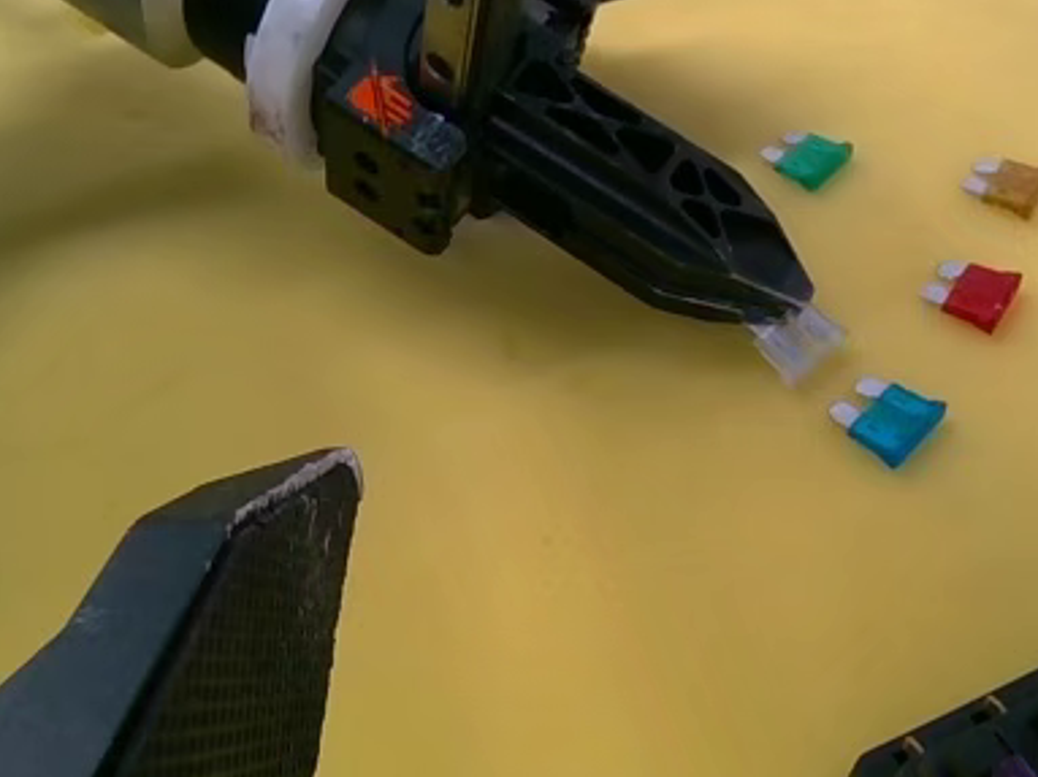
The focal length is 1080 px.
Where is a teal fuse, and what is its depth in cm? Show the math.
Location: (890, 423)
Opposite edges: (857, 390), (926, 443)
Apparent span = sqrt((926 - 857)**2 + (443 - 390)**2) = 87 px
True span ~ 1.9 cm
Depth = focal length * true span / apparent span = 1080 * 1.9 / 87 = 23.6 cm
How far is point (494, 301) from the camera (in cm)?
25.0
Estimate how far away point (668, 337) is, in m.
0.245
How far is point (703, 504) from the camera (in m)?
0.215
